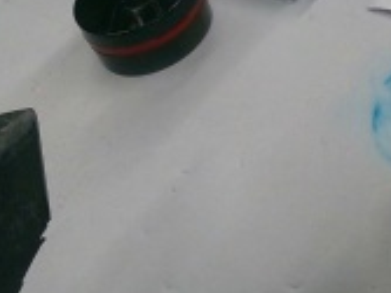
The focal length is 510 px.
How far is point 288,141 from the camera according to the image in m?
0.162

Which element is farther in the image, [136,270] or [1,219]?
[136,270]

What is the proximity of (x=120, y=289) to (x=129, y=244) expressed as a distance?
1.5 cm

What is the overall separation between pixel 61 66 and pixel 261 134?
0.107 meters

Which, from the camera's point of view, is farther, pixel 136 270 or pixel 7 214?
pixel 136 270

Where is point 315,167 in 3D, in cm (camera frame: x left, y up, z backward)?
(-3.6, -0.7, -15.3)

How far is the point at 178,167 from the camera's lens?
0.171 m

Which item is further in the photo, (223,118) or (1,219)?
(223,118)

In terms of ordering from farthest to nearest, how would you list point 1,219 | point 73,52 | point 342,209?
point 73,52
point 342,209
point 1,219

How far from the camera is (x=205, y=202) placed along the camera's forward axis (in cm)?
15.9

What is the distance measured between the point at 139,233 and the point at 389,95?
3.56 inches

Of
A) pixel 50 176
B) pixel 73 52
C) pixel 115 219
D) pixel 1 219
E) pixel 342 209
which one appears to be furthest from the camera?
pixel 73 52

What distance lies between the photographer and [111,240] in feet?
0.530

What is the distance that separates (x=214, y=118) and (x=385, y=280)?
0.081 metres

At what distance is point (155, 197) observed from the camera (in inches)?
6.53

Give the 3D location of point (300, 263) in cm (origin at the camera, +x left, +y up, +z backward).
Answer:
(-2.8, -3.2, -13.5)

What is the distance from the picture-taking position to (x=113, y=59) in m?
0.205

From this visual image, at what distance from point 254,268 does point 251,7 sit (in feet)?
0.378

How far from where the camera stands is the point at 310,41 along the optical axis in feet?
0.613

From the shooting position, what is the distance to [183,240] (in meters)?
0.152

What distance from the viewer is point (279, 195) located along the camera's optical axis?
0.151 m

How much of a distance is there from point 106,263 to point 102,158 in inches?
1.74

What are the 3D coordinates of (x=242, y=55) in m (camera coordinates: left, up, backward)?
(-0.018, 0.034, -0.195)
